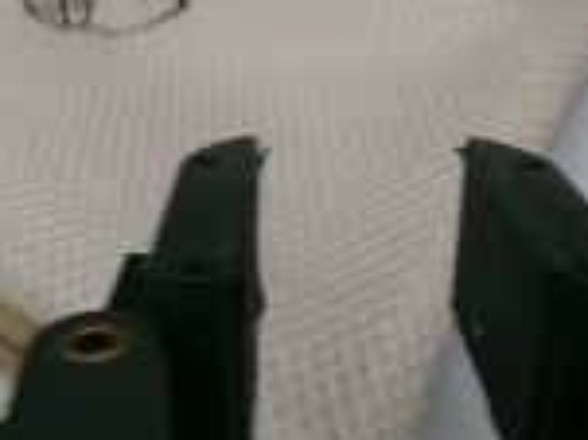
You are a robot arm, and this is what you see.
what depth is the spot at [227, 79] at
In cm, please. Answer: 23.0 centimeters
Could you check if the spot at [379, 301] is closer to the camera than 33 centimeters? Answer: yep
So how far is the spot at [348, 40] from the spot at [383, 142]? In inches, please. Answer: 1.6 inches
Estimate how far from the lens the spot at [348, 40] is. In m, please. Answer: 0.235 meters
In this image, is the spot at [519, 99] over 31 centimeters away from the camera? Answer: nope
